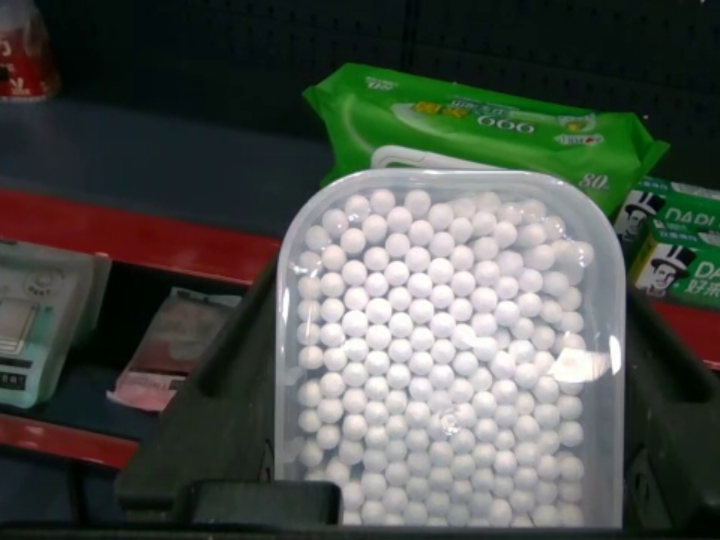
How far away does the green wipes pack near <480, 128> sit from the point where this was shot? Its depth is about 11.2 inches.
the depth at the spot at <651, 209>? Estimated at 14.2 inches.
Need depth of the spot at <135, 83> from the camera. About 21.3 inches.
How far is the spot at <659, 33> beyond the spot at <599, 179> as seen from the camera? About 8.6 inches further away.
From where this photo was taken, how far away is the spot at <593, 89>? Roughly 21.0 inches.
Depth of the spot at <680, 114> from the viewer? Depth: 20.8 inches.
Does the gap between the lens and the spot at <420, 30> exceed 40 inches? No.
